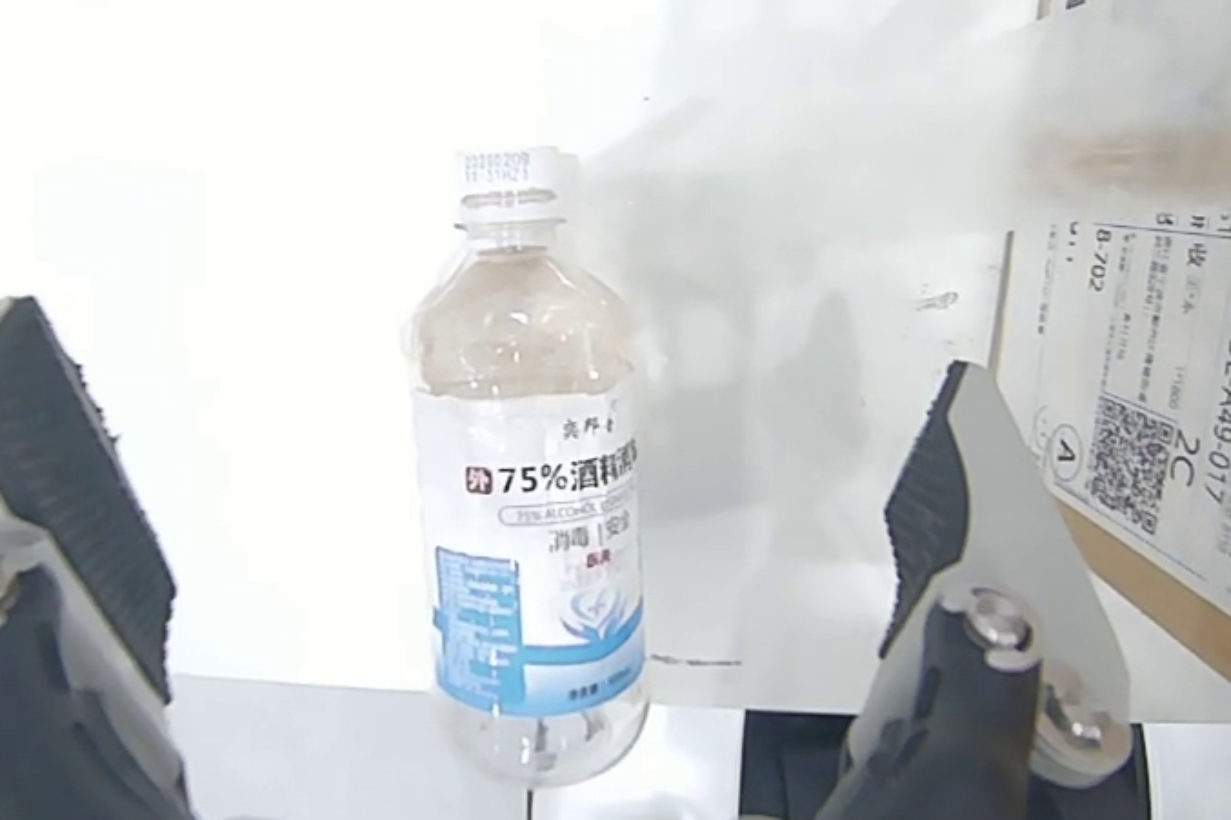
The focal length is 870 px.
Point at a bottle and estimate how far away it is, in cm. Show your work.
Location: (519, 350)
Edges: (512, 151), (545, 785)
Size in pixels = √((545 - 512)² + (785 - 151)²) = 635 px
Actual size ≈ 17.0 cm
Distance from the camera = focal length · actual size / size in pixels = 870 · 17.0 / 635 = 23.3 cm
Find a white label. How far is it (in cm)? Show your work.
Location: (528, 490)
Edges: (524, 399), (535, 715)
Size in pixels = √((535 - 524)² + (715 - 399)²) = 316 px
Actual size ≈ 8.4 cm
Distance from the camera = focal length · actual size / size in pixels = 870 · 8.4 / 316 = 23.1 cm
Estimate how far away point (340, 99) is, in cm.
27.2
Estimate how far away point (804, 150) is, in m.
0.268
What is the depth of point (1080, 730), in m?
0.085
